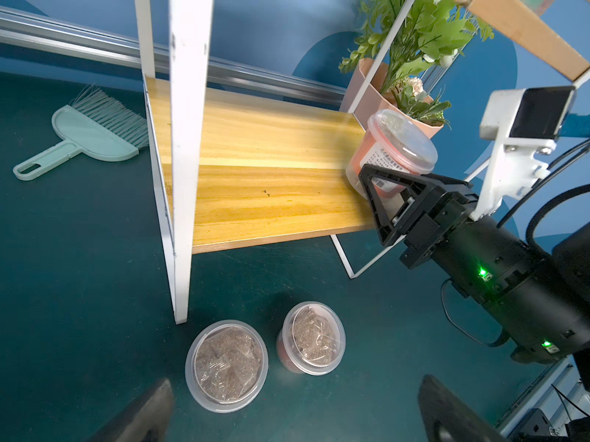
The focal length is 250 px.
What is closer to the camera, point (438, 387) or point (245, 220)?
point (438, 387)

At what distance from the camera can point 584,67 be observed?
0.615 feet

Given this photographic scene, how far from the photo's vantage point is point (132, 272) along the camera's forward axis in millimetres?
298

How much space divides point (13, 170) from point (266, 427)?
0.416 meters

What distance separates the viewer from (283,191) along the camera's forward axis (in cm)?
24.5

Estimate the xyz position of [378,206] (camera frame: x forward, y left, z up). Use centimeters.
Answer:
(24.0, -8.1, 1.2)

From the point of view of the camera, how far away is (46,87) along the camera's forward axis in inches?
15.73

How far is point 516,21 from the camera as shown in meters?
0.131

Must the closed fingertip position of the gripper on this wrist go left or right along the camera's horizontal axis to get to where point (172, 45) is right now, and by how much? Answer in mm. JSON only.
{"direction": "left", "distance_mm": 39}

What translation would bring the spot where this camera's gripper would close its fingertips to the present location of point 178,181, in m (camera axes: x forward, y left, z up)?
(0.030, 0.057, 0.074)

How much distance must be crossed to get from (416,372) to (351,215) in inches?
10.87

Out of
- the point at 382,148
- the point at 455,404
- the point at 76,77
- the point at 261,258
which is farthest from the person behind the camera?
the point at 76,77

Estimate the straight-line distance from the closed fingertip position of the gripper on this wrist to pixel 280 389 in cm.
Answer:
23.6

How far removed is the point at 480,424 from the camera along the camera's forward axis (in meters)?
0.064

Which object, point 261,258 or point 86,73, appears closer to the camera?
point 261,258

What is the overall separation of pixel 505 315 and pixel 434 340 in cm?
27.8

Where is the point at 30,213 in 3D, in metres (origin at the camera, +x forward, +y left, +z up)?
(0.292, 0.310, 0.008)

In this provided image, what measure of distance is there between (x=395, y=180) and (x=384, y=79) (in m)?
0.366

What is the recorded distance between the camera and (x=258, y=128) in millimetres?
285

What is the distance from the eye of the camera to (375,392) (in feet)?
1.069

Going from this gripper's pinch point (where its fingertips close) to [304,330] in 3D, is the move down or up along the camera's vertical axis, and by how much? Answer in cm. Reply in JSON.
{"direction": "down", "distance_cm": 6.2}

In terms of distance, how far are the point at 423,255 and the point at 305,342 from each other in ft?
0.502

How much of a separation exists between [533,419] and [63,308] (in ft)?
2.314

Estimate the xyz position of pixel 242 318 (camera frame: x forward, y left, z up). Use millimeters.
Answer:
(316, 68, -119)

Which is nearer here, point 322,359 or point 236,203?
point 236,203

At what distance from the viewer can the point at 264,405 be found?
0.271 metres

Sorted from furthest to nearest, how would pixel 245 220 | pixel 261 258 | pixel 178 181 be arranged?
pixel 261 258
pixel 245 220
pixel 178 181
